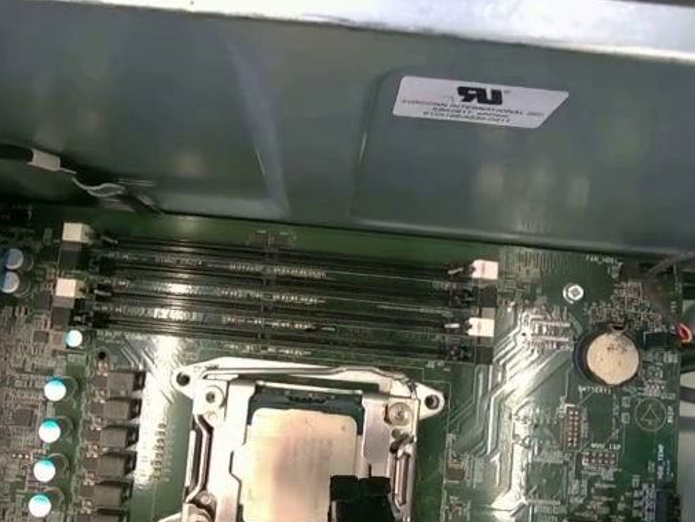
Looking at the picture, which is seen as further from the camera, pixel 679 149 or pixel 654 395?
pixel 654 395

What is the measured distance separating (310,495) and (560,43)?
0.169m

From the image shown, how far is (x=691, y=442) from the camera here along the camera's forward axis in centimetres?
22.3

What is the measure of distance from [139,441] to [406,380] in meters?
0.102

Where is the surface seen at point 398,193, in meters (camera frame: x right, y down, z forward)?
(0.016, -0.021, 0.171)

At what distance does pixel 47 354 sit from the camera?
0.200 m

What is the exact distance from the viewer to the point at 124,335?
202 millimetres

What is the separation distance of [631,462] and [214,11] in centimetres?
21.6

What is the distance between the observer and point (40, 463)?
0.608 feet

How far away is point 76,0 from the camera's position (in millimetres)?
64

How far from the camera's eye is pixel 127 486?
193 millimetres

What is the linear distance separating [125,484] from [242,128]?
0.462ft

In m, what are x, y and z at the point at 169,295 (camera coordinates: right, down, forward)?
(-0.067, 0.013, 0.203)

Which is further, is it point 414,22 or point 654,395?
point 654,395

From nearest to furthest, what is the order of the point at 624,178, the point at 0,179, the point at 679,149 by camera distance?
the point at 679,149 → the point at 624,178 → the point at 0,179

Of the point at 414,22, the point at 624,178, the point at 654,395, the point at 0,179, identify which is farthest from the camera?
the point at 654,395

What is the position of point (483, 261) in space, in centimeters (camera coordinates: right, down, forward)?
(4.8, 0.0, 19.8)

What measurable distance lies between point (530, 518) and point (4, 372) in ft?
0.674

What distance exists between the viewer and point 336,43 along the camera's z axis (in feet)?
0.292

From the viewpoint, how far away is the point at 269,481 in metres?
0.190

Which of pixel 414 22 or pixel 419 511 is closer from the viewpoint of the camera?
pixel 414 22

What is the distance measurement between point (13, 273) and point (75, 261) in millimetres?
28

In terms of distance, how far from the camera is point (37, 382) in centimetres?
19.8
